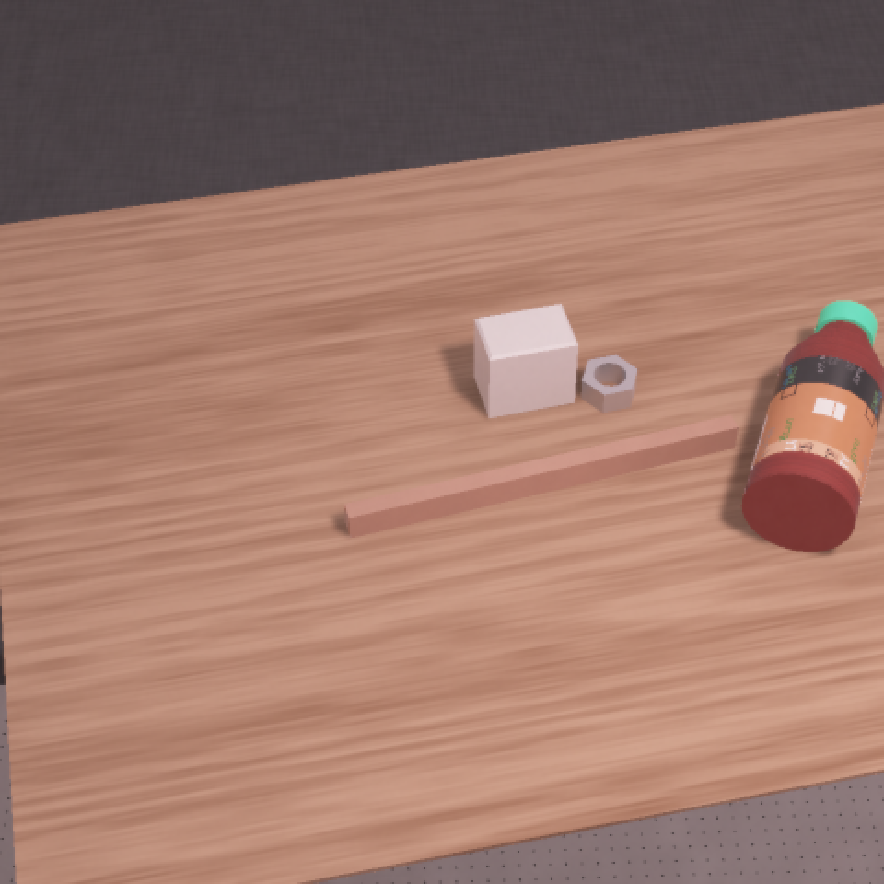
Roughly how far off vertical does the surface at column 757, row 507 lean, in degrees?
0

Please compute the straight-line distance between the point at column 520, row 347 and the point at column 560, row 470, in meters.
0.065

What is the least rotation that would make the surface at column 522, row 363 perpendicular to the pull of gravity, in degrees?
89

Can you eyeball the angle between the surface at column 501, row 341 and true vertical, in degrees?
90

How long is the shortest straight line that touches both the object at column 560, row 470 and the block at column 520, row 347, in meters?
0.043

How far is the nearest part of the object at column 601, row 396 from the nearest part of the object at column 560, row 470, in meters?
0.032

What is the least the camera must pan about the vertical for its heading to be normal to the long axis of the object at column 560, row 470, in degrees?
17

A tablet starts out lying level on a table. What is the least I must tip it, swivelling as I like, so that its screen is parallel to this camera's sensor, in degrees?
43

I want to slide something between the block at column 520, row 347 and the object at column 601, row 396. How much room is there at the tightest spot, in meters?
0.004

